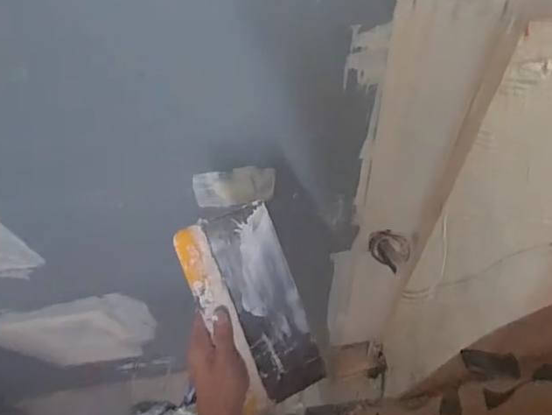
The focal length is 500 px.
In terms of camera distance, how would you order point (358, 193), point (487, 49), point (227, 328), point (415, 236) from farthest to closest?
point (415, 236)
point (358, 193)
point (487, 49)
point (227, 328)

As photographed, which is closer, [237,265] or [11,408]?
[237,265]

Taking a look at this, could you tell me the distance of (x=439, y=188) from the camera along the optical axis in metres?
1.048

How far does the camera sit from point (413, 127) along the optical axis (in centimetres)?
85.2

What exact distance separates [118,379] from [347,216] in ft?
4.792

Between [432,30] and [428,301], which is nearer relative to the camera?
[432,30]

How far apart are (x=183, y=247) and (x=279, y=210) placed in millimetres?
424

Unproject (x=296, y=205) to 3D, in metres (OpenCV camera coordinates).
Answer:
(0.042, -0.004, 1.015)

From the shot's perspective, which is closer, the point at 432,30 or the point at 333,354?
the point at 432,30

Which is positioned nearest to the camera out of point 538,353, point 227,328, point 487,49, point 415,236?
point 538,353

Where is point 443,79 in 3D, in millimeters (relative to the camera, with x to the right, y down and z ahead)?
(253, -193, 751)

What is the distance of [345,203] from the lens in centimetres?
108.2

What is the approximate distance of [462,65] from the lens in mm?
727

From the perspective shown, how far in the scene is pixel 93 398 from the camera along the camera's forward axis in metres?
2.160

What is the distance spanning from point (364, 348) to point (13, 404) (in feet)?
4.875

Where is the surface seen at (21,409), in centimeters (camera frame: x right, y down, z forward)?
(-107.3, 85.1, 217.4)

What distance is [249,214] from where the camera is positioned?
0.635m

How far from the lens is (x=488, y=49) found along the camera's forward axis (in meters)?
0.700

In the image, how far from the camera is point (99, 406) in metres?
2.153

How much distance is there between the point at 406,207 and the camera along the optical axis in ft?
3.727

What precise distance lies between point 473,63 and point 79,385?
6.774 feet

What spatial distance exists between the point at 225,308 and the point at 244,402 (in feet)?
0.377

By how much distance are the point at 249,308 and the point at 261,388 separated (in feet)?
0.323
